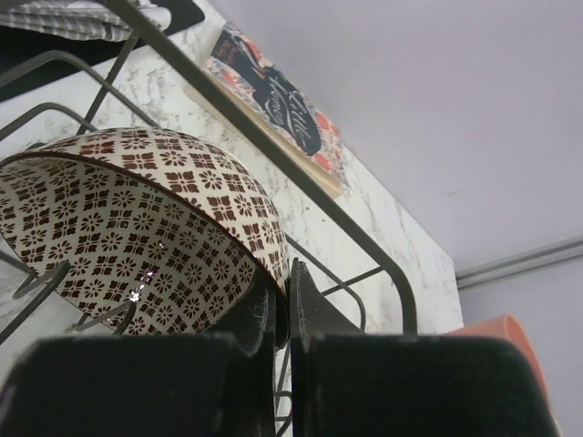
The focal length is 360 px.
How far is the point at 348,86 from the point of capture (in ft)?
1.55

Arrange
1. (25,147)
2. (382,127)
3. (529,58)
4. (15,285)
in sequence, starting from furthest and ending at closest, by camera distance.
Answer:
(382,127), (529,58), (25,147), (15,285)

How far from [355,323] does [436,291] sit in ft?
0.84

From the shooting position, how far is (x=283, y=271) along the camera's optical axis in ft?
0.39

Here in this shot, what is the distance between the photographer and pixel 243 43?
1.289ft

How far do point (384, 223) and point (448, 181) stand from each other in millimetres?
129

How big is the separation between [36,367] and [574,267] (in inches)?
29.67

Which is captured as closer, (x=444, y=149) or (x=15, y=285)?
(x=15, y=285)

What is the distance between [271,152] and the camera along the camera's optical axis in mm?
194

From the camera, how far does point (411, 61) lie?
43.3 cm

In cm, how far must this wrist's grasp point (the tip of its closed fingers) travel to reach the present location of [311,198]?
7.3

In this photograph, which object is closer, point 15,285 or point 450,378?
point 450,378

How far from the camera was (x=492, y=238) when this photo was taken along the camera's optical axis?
632 mm

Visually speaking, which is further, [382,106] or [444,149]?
[444,149]

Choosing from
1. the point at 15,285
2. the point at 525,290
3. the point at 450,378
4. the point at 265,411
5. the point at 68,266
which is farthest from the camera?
the point at 525,290

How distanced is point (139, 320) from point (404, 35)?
1.357ft

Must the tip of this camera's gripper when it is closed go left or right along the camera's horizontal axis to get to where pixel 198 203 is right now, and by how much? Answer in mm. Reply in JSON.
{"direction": "left", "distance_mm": 23}

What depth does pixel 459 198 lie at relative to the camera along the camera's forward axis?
578 millimetres

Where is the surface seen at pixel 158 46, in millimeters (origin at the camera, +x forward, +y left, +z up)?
(157, 59, 77)

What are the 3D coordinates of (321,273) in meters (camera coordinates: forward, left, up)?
(0.368, -0.032, -0.056)

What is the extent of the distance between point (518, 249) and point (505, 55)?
37.7cm

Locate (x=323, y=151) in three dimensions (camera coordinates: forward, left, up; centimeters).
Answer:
(41.5, -3.9, 7.9)

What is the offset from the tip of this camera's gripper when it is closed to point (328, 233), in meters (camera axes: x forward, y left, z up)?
(0.260, -0.046, 0.005)

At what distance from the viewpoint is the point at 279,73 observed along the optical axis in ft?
1.40

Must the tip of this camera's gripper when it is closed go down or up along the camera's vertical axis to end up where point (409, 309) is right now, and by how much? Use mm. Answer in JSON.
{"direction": "down", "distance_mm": 37}

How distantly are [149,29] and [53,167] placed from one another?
7.2cm

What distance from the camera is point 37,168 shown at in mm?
124
